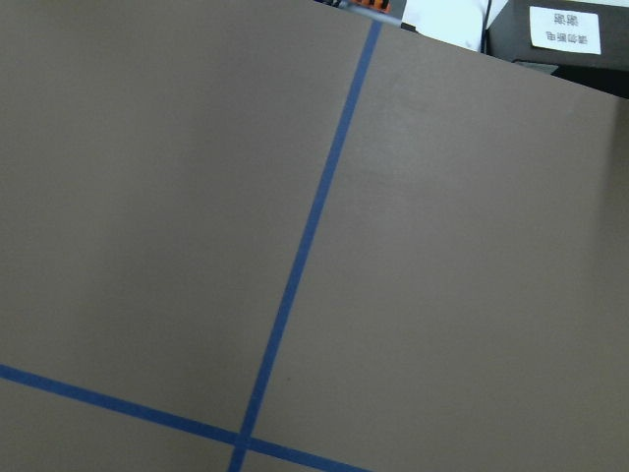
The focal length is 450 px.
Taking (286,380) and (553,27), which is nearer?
(286,380)

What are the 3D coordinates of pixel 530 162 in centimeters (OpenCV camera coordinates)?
(20.1, -6.7, 42.6)

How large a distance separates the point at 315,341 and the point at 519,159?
9.96 inches

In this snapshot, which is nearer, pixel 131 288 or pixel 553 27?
pixel 131 288

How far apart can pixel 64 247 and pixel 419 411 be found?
0.328 meters

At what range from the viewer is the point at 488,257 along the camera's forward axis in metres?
0.408

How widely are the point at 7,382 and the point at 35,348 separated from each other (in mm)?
33

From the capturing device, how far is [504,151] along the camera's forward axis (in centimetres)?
42.6

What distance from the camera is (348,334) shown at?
0.388m

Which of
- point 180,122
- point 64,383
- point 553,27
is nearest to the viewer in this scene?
point 64,383

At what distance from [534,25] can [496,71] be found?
0.102 meters

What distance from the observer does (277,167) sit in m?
0.407

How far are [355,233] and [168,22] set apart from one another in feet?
0.857

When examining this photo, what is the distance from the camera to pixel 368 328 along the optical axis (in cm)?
39.0

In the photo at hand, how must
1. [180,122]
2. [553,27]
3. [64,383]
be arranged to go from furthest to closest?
[553,27] → [180,122] → [64,383]

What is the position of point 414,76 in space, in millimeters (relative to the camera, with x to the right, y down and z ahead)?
(94, -150, 432)

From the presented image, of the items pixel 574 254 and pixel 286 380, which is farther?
pixel 574 254

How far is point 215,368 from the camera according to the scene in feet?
1.230

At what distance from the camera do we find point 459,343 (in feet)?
1.292

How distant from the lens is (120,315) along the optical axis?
37.6cm

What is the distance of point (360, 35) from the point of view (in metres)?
0.434

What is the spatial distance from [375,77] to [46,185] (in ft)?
1.013

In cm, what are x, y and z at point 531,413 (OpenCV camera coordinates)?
(18.5, 15.3, 38.9)
